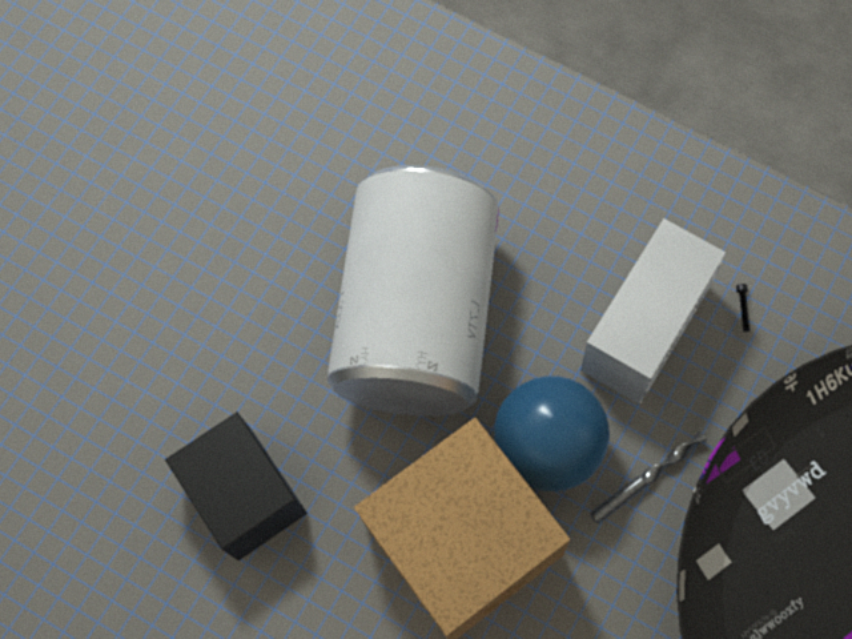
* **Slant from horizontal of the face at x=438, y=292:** 23 degrees
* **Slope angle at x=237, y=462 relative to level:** 0 degrees
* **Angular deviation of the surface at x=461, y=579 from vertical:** 90 degrees
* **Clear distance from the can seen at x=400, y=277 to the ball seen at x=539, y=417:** 0.012 m
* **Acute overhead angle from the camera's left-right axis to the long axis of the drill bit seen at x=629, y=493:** 36 degrees
